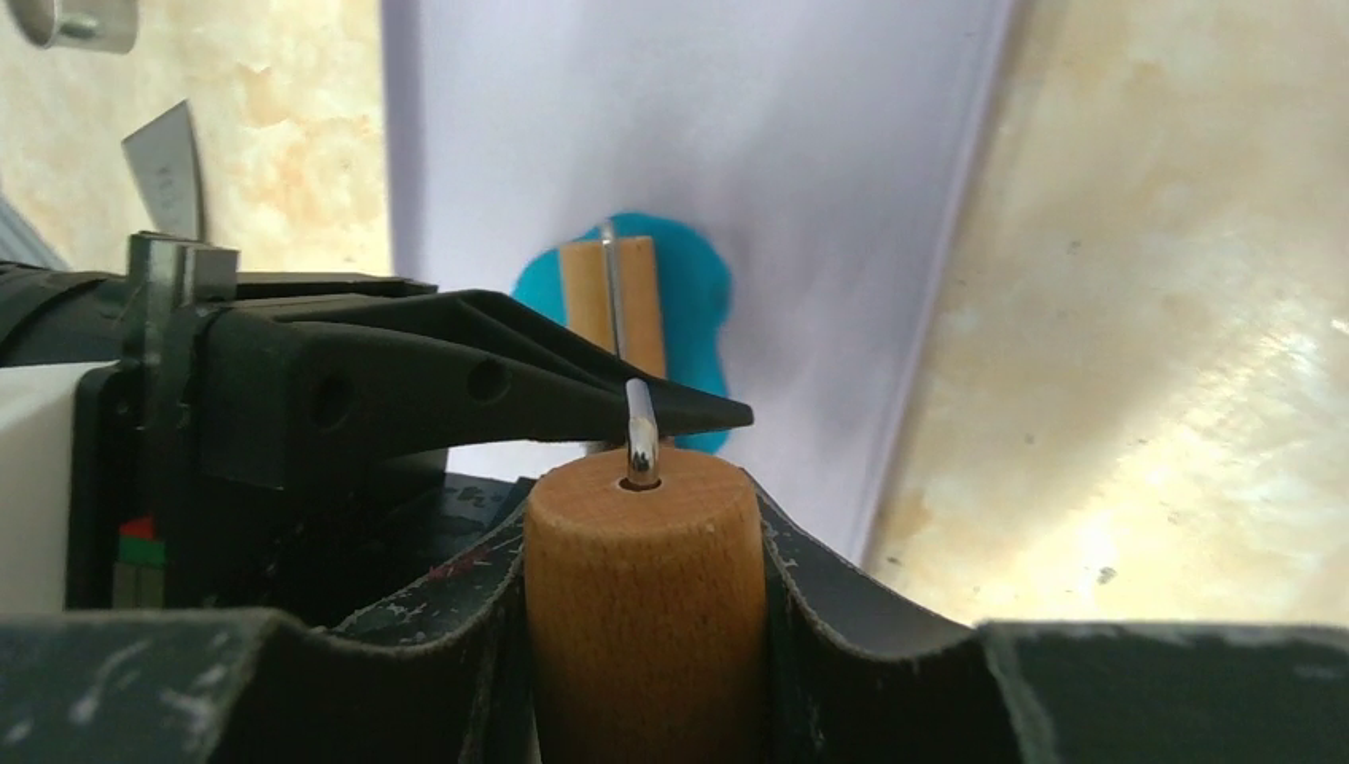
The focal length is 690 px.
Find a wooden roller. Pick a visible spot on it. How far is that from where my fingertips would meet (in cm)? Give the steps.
Where the fingertips would meet: pixel (656, 482), depth ≈ 14.9 cm
Wooden roller: pixel (643, 557), depth ≈ 7.9 cm
Forward = object depth - fingertip depth = 7.9 - 14.9 = -7.0 cm
Right of the fingertips ≈ 0.0 cm
Down from the fingertips ≈ -0.1 cm
Straight-line distance = sqrt(forward^2 + right^2 + down^2) = sqrt((-7.0)^2 + 0.0^2 + (-0.1)^2) = 7.0 cm
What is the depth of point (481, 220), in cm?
27.7
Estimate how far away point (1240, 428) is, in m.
0.167
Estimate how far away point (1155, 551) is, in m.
0.184
